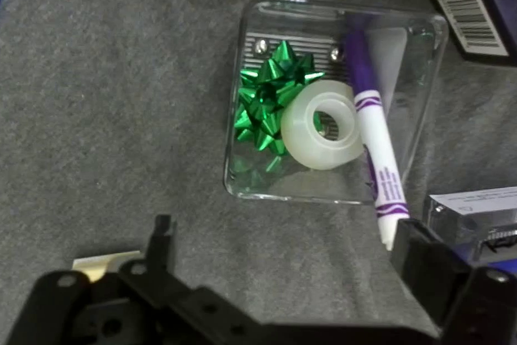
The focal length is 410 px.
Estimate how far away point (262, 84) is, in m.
0.26
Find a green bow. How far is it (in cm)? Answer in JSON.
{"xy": [260, 105], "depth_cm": 26.1}
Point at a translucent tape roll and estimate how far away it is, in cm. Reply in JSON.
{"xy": [300, 133], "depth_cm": 24.8}
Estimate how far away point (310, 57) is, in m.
0.26
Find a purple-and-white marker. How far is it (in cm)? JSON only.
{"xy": [381, 144], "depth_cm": 22.4}
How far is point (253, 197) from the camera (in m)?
0.31
